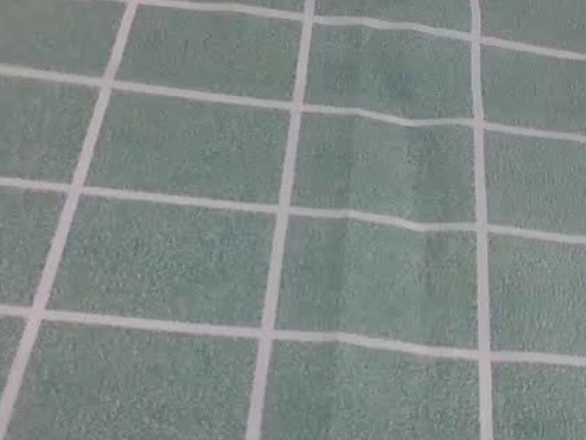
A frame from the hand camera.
- which farther the point at column 201, row 419 or the point at column 245, row 226: point at column 245, row 226
- estimated depth of the point at column 434, row 397 (mm): 264
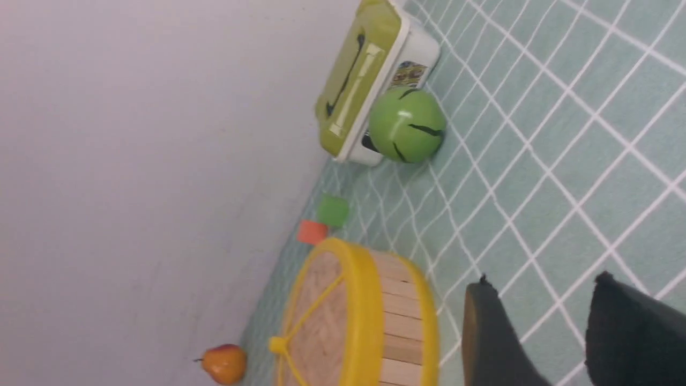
- which farther the point at column 337, row 176 or the point at column 208, row 307: point at column 208, row 307
- estimated depth of the point at column 448, row 362 (mm): 400
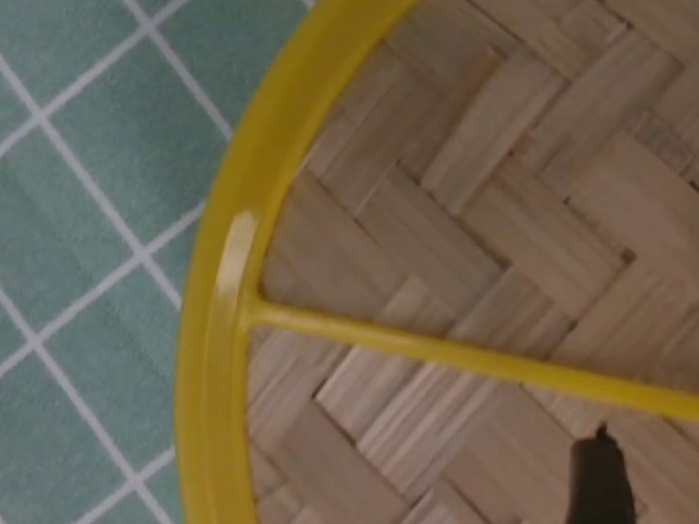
- which farther the point at column 627, row 149 or the point at column 10, row 320: point at column 10, row 320
- estimated depth of the point at column 5, row 474 (mm): 267
